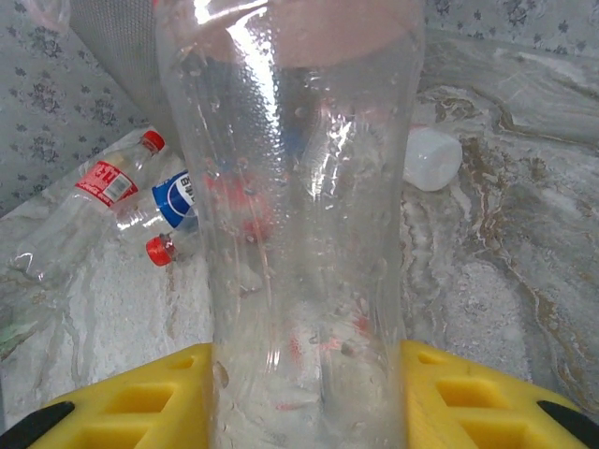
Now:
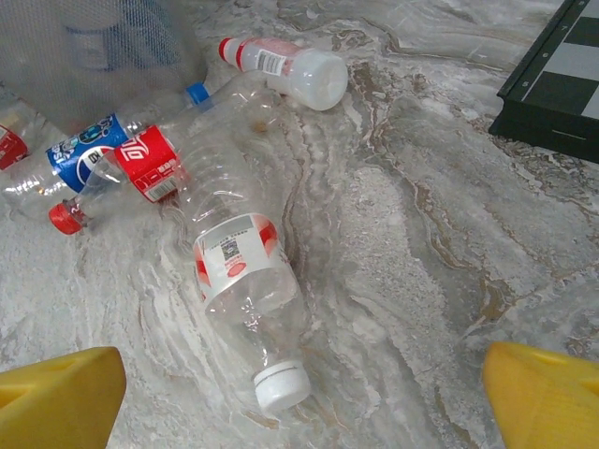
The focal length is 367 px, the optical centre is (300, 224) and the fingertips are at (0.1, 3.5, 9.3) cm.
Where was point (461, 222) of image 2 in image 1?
[596, 351]
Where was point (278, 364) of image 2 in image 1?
out of view
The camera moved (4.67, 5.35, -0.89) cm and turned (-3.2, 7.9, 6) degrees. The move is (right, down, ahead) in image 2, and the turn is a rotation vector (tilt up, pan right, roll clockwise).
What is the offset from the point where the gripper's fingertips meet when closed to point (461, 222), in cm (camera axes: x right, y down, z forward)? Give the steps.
In image 1: (596, 351)
Lens distortion: small
Corrected for the turn = (596, 351) rotated by (3.2, -7.9, -6) degrees = (526, 292)
Shift in y = 292 - 222 = 70 px
Pixels from centre = 292 - 224 = 68 px
Depth = (focal length × move down - pixels from centre × move ahead) / shift = (367 × 5.35 - 68 × (-0.89)) / 70 = (1963.45 - (-60.52)) / 70 = 2023.97 / 70 = 28.9 cm
Right of the camera = (x - centre x) × depth / focal length = (461 - 300) × 28.9 / 367 = 12.7 cm
Down from the camera = (y - centre y) × depth / focal length = (222 - 224) × 28.9 / 367 = -0.2 cm
From the fingertips = (right, down, depth) - fingertips = (12.7, -0.2, 28.9) - (0.1, 3.5, 9.3) = (12.6, -3.7, 19.6) cm
Between the fingers? no
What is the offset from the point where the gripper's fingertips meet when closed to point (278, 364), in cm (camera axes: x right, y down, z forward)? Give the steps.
In image 1: out of view, so can't triangulate
Depth ≈ 21.4 cm
Right of the camera = (x - centre x) × depth / focal length = (278 - 300) × 21.4 / 367 = -1.3 cm
Down from the camera = (y - centre y) × depth / focal length = (364 - 224) × 21.4 / 367 = 8.2 cm
From the fingertips = (right, down, depth) - fingertips = (-1.3, 8.2, 21.4) - (0.1, 3.5, 9.3) = (-1.4, 4.7, 12.1) cm
Between the fingers? no
